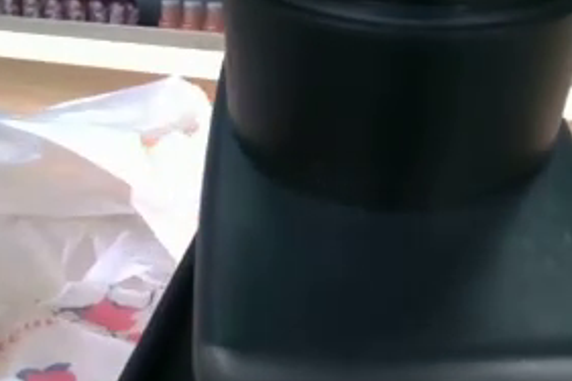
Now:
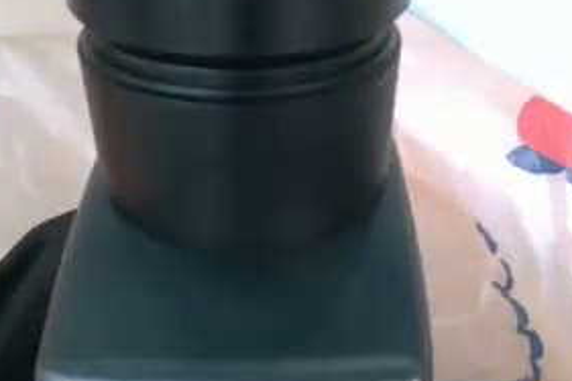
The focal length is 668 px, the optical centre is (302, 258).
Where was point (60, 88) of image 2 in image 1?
[50, 239]
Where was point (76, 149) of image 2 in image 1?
[50, 267]
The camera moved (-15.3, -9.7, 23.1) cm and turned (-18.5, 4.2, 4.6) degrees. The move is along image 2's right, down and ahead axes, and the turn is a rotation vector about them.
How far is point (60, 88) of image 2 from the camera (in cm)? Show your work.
Match in image 1: (50, 239)
Lens distortion: small
With the camera's turn undone = (50, 239) rotated by (18.5, -4.2, -4.6) degrees = (-35, 34)
Parallax in x = -35 − 60 = -95 px
Pixels from centre = -35 − 302 = -337 px
Depth = (focal length × move right − pixels from centre × move ahead) ÷ parallax = (668 × (-15.3) − (-337) × 23.1) ÷ (-95) = (-10220.4 − (-7784.7)) ÷ (-95) = -2435.7 ÷ (-95) = 25.6 cm
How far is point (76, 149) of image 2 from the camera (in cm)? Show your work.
Match in image 1: (50, 267)
Lens distortion: small
With the camera's turn undone = (50, 267) rotated by (18.5, -4.2, -4.6) degrees = (-28, 66)
Parallax in x = -28 − 76 = -104 px
Pixels from centre = -28 − 302 = -330 px
Depth = (focal length × move right − pixels from centre × move ahead) ÷ parallax = (668 × (-15.3) − (-330) × 23.1) ÷ (-104) = (-10220.4 − (-7623)) ÷ (-104) = -2597.4 ÷ (-104) = 25.0 cm
